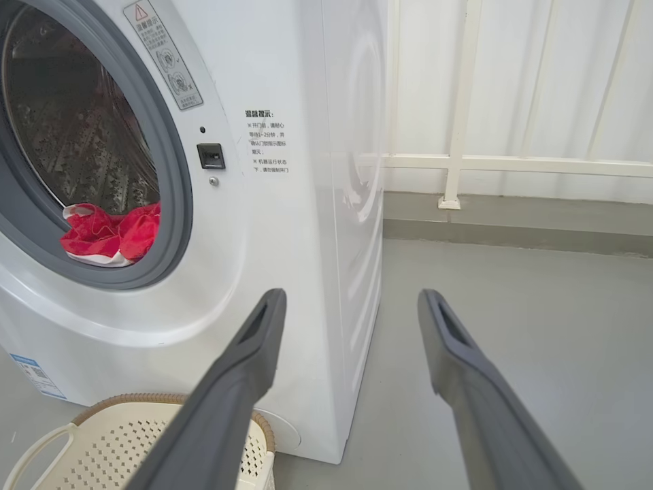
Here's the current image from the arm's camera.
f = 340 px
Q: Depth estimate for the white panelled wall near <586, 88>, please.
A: 828 millimetres
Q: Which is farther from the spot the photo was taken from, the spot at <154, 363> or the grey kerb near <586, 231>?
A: the grey kerb near <586, 231>
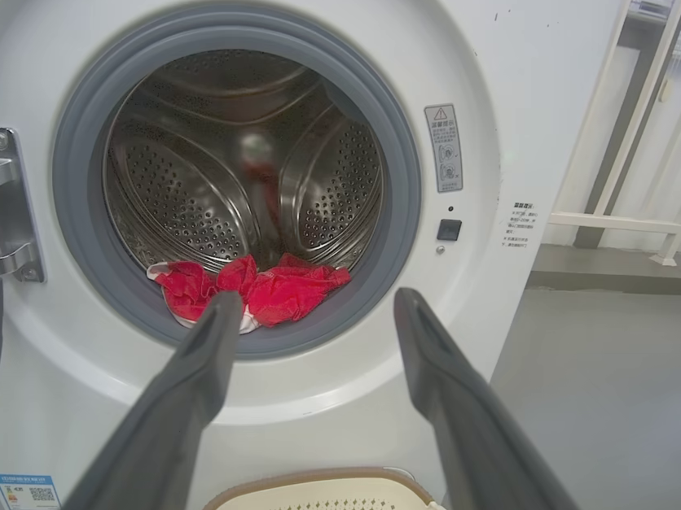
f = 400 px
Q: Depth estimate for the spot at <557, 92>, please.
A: 336 millimetres
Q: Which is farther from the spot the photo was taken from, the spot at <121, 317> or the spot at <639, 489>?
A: the spot at <639, 489>
